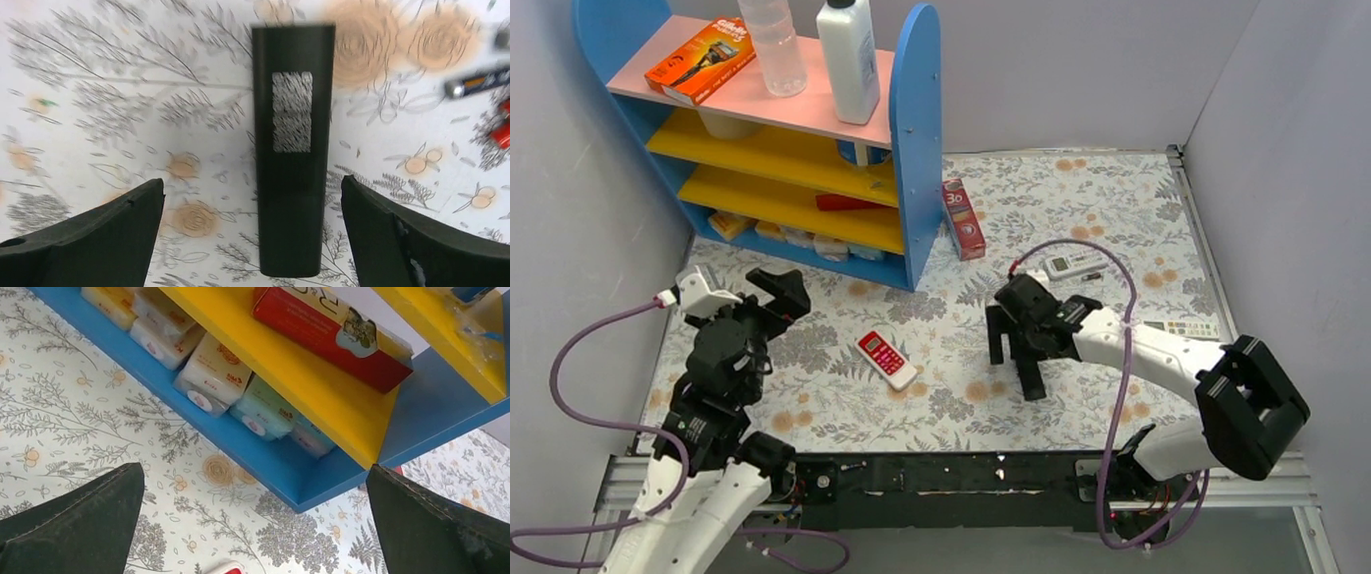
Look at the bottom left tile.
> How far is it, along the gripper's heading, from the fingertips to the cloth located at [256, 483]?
Around 166 millimeters
